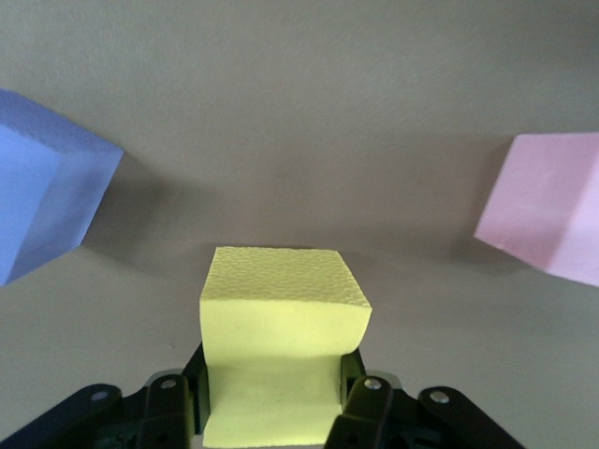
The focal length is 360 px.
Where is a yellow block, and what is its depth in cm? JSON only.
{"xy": [284, 311], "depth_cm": 12.2}
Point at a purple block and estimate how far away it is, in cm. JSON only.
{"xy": [57, 166], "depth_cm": 13.2}
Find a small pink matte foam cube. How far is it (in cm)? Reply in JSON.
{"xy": [539, 217], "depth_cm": 17.0}
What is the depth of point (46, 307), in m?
0.204
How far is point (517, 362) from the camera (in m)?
0.236
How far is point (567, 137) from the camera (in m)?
0.166
